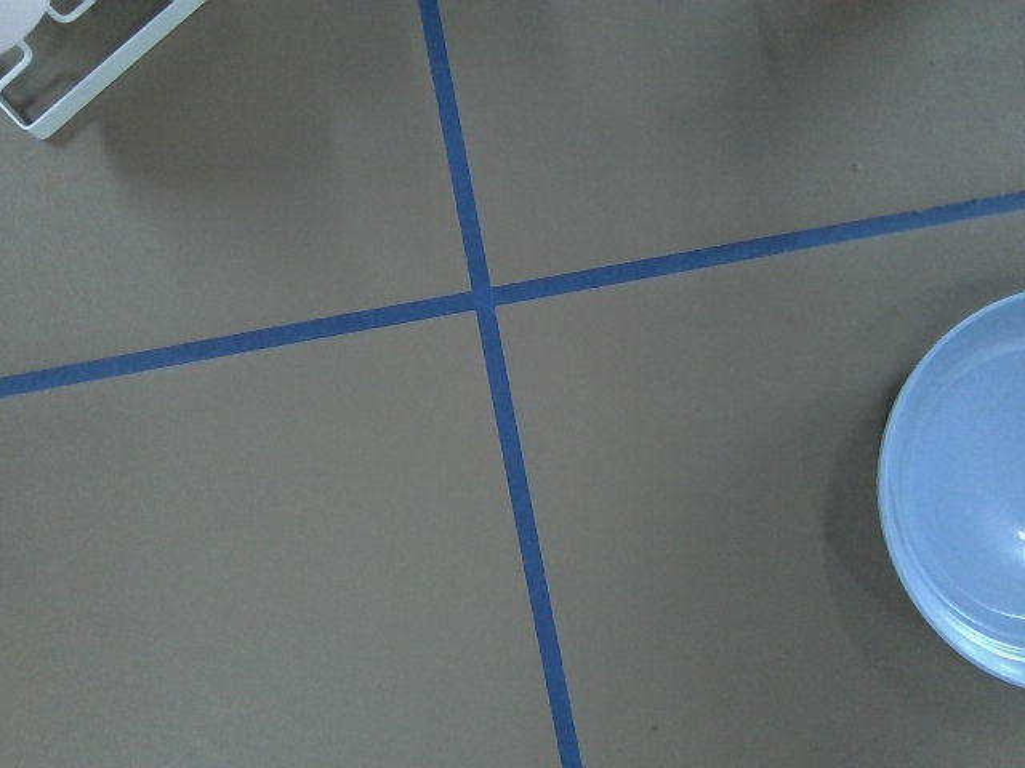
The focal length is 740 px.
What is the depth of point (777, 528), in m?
0.38
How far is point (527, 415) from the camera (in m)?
0.38
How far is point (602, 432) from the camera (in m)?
0.38
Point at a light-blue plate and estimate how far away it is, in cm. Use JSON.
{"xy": [952, 460], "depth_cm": 38.3}
